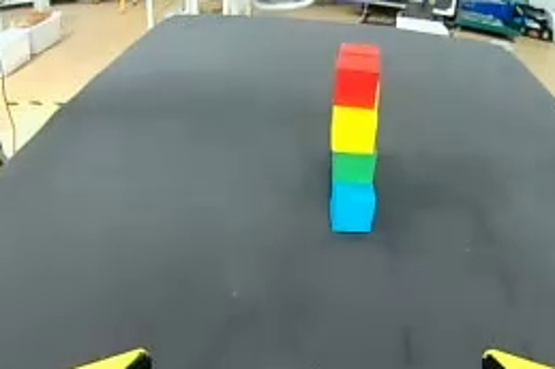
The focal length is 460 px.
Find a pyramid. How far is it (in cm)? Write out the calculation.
Location: (356, 136)
Opposite edges: (351, 233), (357, 44)
Size in pixels = sqrt((357 - 351)**2 + (233 - 44)**2) = 189 px
Actual size ~ 14.2 cm
Distance from the camera = focal length * actual size / size in pixels = 460 * 14.2 / 189 = 34.6 cm
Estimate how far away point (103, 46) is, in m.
2.996
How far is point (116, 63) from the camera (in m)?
0.592
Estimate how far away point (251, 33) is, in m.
0.722
